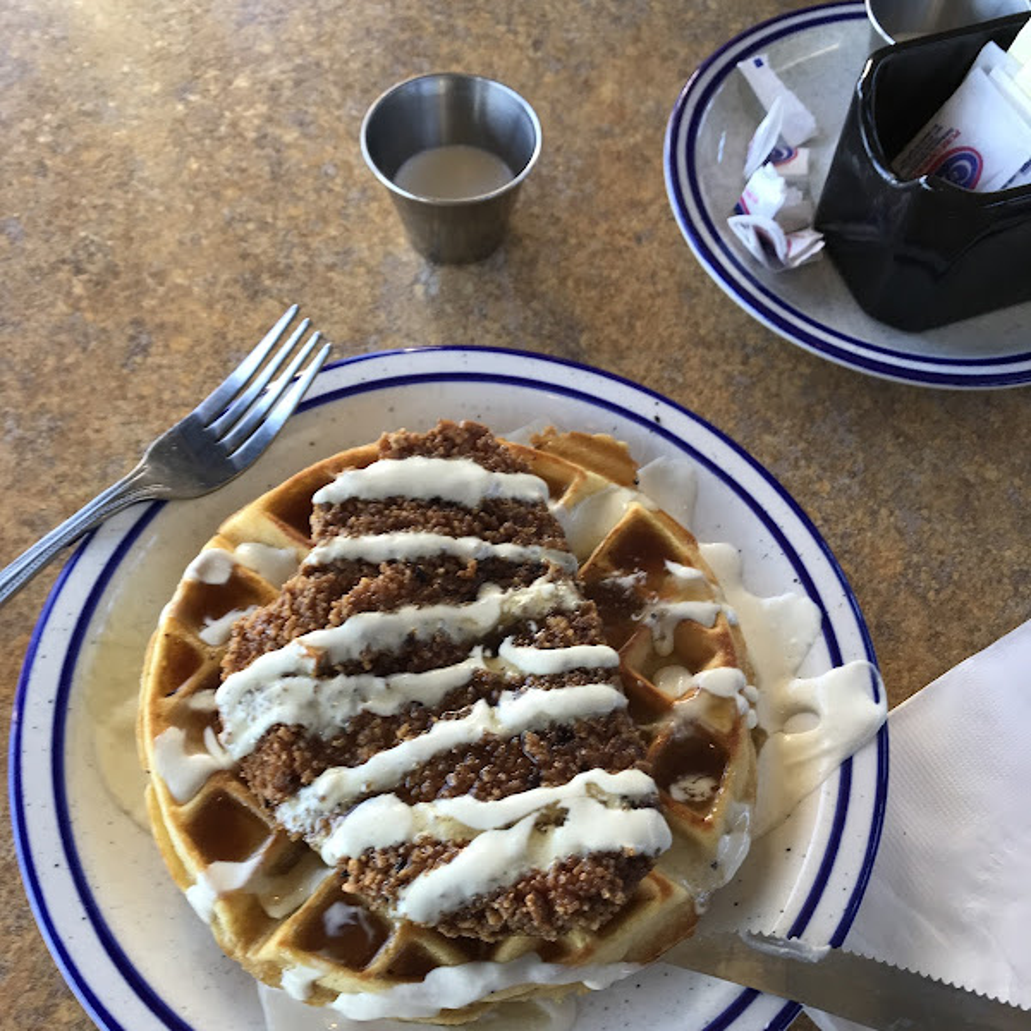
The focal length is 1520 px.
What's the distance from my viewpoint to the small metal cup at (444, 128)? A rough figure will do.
0.55 m.

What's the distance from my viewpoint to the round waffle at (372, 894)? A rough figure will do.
0.38 m.

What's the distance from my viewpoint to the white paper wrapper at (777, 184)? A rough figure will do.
0.52 m.

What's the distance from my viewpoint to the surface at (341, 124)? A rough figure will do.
0.59 m.

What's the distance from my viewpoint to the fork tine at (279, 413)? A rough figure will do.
0.47 m.

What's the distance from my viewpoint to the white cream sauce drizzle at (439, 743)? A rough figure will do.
0.39 m.

